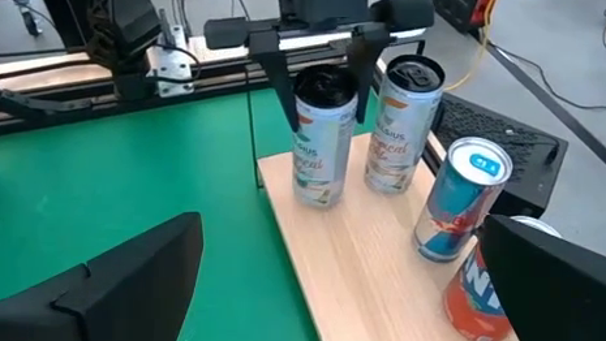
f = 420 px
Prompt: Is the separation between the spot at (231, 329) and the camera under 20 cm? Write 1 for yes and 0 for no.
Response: 0

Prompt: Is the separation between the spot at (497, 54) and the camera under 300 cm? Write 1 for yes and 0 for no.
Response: 1

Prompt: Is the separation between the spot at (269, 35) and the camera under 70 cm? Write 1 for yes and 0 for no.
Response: 1

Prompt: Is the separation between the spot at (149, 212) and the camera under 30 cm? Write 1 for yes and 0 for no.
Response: 0

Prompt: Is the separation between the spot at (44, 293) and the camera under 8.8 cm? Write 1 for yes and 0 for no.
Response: 1

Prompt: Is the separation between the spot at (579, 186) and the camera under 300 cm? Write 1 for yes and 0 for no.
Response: 1

